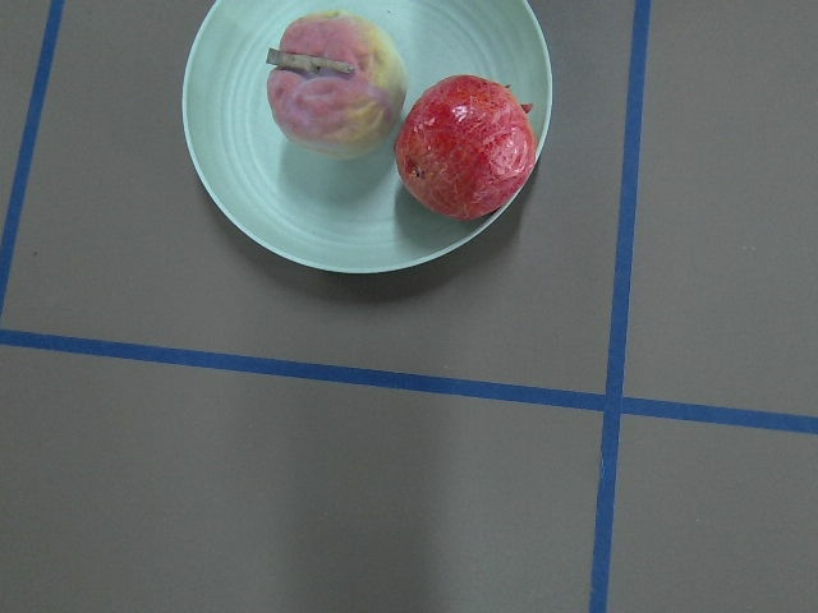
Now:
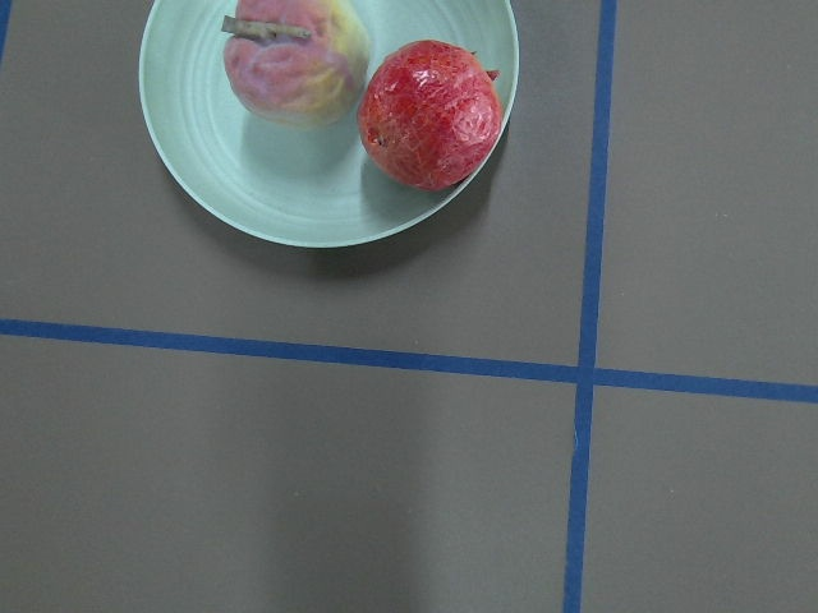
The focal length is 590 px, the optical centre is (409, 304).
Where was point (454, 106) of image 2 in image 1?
[491, 141]
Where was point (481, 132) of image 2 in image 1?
[516, 165]
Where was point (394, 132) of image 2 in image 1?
[432, 164]
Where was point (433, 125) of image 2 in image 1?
[471, 160]
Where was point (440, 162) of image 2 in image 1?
[476, 195]
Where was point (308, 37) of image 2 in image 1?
[351, 72]
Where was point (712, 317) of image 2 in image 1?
[739, 349]
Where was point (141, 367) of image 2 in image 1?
[175, 384]
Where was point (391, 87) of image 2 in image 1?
[430, 121]
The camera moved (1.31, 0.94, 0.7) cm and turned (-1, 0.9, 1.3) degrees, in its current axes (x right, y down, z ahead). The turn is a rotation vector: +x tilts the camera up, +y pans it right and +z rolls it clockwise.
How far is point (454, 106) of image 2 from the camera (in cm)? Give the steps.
Match in image 1: (491, 141)
Lens distortion: small
With the camera's turn undone = (491, 141) rotated by (1, -0.9, -1.3) degrees = (478, 128)
Parallax in x = 478 - 454 = 24 px
Pixels from centre = 478 - 409 = 69 px
Depth = (focal length × move right - pixels from centre × move ahead) / parallax = (590 × 1.31 - 69 × 0.7) / 24 = (772.9 - 48.3) / 24 = 724.6 / 24 = 30.2 cm
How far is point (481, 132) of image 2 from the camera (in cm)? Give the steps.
Match in image 1: (516, 165)
Lens distortion: small
With the camera's turn undone = (516, 165) rotated by (1, -0.9, -1.3) degrees = (504, 152)
Parallax in x = 504 - 481 = 23 px
Pixels from centre = 504 - 409 = 95 px
Depth = (focal length × move right - pixels from centre × move ahead) / parallax = (590 × 1.31 - 95 × 0.7) / 23 = (772.9 - 66.5) / 23 = 706.4 / 23 = 30.7 cm
